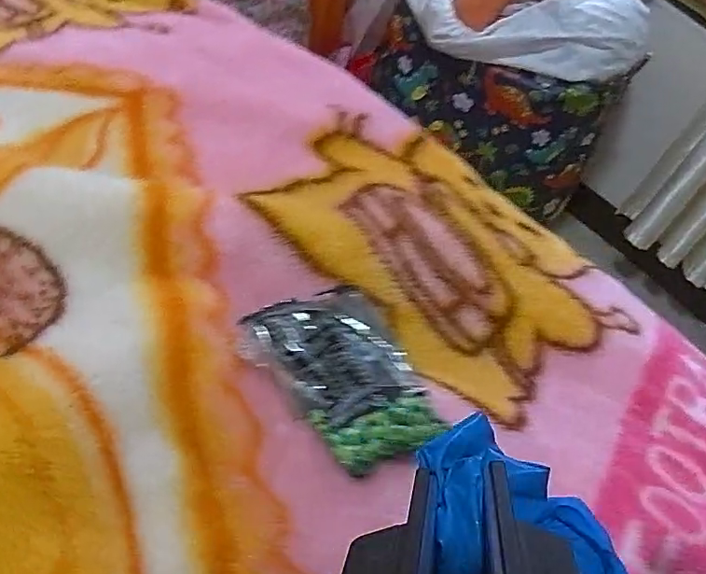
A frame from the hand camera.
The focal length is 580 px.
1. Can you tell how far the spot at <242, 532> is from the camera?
15.4cm
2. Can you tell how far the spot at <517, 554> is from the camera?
8.3cm
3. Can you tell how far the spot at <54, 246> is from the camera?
20.6cm
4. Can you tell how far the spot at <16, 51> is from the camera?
31.1cm
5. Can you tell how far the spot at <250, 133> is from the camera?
29.9cm
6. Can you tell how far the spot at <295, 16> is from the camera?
123.9cm
